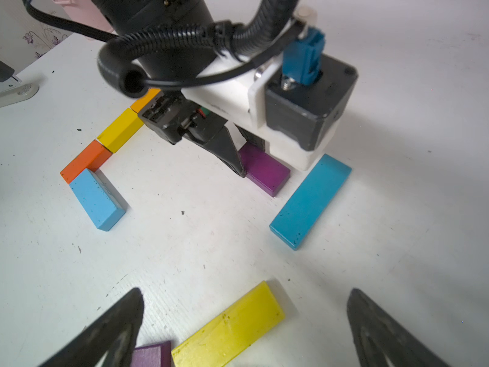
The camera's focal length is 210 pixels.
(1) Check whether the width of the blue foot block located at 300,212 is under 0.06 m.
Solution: yes
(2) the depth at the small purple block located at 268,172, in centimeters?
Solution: 21.2 cm
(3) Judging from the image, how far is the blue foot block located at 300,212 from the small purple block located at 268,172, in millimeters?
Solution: 50 mm
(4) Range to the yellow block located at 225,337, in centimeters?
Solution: 15.9 cm
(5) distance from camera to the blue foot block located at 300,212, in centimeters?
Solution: 18.8 cm
